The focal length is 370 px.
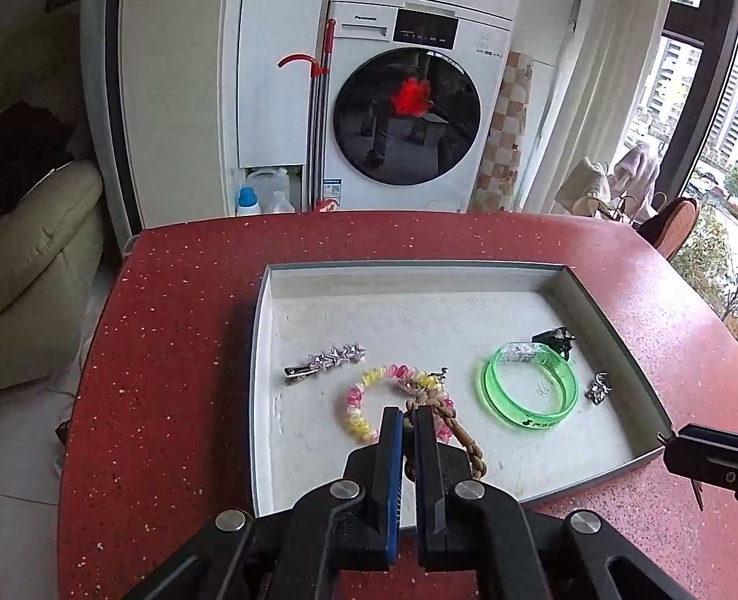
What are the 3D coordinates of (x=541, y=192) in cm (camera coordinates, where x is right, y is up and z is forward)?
(62.9, 41.1, 122.5)

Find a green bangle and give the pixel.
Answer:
[528, 389]

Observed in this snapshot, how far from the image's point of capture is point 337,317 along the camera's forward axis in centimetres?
30.5

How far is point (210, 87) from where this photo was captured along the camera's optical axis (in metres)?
0.695

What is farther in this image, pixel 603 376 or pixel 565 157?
pixel 565 157

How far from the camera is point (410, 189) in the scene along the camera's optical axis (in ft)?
4.269

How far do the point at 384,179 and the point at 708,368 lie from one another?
1142 mm

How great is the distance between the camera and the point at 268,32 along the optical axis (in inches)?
33.86

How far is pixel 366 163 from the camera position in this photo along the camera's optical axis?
47.37 inches

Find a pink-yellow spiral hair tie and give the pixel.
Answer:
[354,399]

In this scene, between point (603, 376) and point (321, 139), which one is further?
point (321, 139)

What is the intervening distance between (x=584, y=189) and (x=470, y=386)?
2.701ft

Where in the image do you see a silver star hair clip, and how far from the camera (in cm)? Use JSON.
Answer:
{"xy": [325, 362], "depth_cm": 25.9}

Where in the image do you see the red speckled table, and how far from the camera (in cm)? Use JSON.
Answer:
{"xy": [167, 392], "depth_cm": 24.0}

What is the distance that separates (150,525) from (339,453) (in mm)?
135

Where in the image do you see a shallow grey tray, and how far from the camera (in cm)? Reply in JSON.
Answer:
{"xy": [608, 335], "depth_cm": 27.8}

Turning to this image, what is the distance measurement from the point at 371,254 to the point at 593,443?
0.275m

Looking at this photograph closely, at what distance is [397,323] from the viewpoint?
30.2cm

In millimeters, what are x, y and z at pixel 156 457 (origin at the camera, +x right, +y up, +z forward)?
(-146, -101, 201)

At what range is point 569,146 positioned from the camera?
3.491ft

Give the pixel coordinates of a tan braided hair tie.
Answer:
[465, 439]

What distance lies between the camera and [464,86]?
1053 mm
